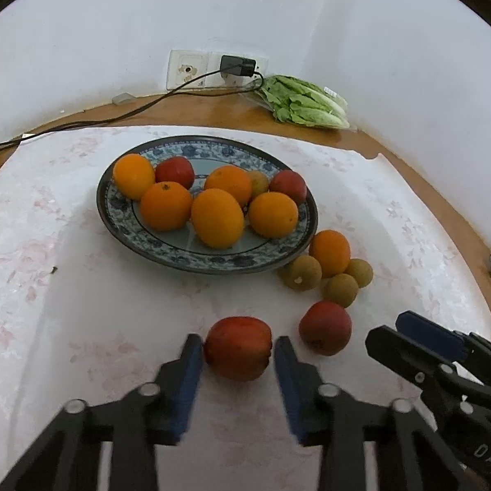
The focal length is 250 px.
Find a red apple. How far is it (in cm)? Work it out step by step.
Position in the image: (239, 347)
Edges: (204, 345), (270, 351)
Apparent span = √((270 - 204)² + (351 - 345)²) = 66 px
True span ≈ 3.1 cm
Distance = focal length × true span / apparent span = 250 × 3.1 / 66 = 11.7 cm
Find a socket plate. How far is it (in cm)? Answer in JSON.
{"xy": [188, 70], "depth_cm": 36.3}
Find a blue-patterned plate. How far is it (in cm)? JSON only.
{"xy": [148, 247], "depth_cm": 15.0}
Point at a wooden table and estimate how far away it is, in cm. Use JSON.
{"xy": [383, 148], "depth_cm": 48.0}
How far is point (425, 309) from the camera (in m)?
0.193
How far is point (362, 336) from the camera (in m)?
0.161
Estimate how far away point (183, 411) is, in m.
0.073
